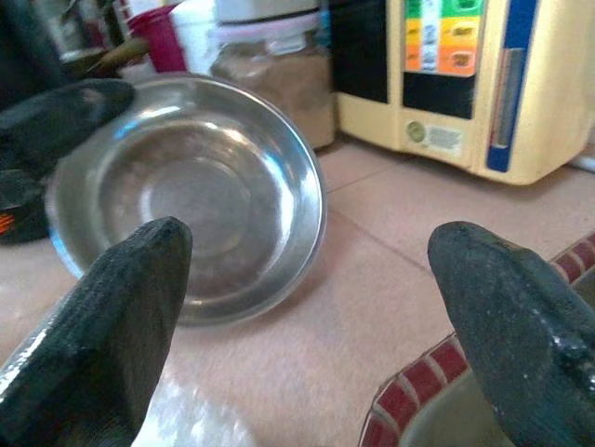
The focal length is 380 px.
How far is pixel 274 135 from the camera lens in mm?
266

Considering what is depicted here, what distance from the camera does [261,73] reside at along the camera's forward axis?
373mm

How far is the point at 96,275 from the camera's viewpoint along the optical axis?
0.067 m

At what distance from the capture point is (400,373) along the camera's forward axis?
0.638ft

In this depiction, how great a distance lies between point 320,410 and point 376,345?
50 millimetres

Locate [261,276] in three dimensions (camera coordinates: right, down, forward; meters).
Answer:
(-0.021, 0.037, 0.244)

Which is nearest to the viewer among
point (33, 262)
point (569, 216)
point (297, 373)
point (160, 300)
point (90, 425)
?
point (90, 425)

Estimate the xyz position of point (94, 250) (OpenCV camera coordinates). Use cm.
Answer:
(-12.0, 1.8, 22.3)

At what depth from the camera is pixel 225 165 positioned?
0.263m

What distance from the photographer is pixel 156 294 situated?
7.6cm

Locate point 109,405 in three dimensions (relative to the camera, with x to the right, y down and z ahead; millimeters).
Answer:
(-29, 29, 58)

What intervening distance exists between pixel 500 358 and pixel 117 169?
0.763ft

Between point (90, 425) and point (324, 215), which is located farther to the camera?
point (324, 215)

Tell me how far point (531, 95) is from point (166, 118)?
9.85 inches

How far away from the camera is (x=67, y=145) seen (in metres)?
0.205

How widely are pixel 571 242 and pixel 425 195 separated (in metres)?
0.115

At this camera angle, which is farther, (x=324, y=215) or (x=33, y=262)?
(x=33, y=262)

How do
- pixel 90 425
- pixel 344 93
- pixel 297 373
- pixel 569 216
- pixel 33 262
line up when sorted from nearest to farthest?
pixel 90 425 → pixel 297 373 → pixel 569 216 → pixel 33 262 → pixel 344 93

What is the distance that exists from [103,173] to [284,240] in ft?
0.402

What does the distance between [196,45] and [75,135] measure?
326 mm

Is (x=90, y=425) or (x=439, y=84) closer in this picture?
(x=90, y=425)

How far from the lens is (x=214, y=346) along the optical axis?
0.224m

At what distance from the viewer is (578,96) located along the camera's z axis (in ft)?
0.893
